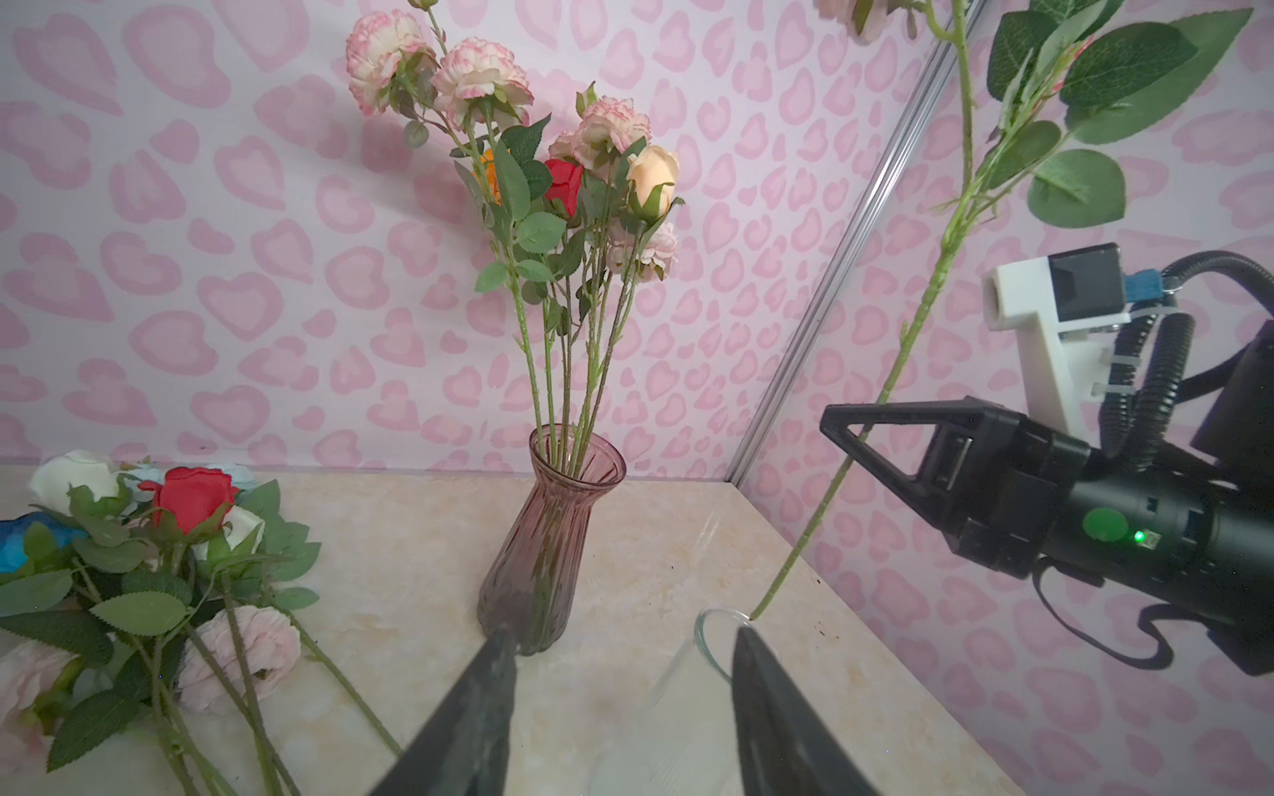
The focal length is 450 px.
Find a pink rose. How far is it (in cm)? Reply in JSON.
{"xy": [475, 73], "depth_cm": 33.7}
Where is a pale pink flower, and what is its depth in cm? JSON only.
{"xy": [272, 639], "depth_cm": 36.0}
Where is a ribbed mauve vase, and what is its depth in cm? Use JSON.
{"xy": [528, 587], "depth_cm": 44.0}
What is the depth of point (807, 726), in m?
0.066
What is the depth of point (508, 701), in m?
0.087
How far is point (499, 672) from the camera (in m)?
0.081
